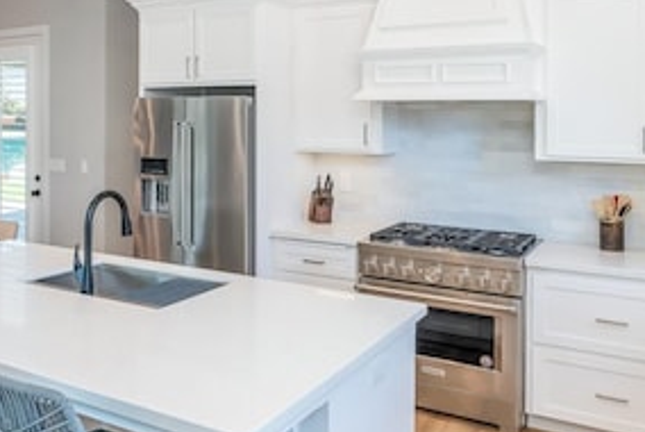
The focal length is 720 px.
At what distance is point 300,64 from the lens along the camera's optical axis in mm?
4359

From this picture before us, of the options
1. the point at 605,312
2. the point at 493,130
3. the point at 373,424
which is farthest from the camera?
the point at 493,130

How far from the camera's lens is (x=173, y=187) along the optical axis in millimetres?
4269

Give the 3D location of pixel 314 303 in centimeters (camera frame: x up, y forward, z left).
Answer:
(-29, 241, 3)

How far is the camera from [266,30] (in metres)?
4.16

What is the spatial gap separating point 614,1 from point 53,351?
3.02m

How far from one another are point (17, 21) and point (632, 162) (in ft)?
16.1

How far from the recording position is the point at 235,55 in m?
4.18

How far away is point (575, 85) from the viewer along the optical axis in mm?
3670

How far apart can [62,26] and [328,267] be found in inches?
128

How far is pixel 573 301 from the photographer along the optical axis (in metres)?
3.49

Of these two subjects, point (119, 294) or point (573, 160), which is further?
point (573, 160)

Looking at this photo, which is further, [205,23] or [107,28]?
[107,28]

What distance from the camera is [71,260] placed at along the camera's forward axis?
10.1 feet

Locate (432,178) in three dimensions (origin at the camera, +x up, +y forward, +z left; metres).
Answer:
(0.23, 4.33, -0.63)

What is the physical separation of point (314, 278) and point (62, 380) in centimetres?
255

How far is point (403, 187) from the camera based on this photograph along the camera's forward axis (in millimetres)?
4413

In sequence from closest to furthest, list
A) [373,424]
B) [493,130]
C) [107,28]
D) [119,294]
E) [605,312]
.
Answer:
[373,424] < [119,294] < [605,312] < [493,130] < [107,28]

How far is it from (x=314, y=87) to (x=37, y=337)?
273 cm

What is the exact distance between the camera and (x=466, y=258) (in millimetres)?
3599

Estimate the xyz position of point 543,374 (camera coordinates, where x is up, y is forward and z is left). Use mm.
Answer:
(-747, 3597, -1040)

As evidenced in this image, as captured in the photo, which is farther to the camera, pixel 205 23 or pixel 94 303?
pixel 205 23

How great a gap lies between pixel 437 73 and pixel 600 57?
0.78 metres
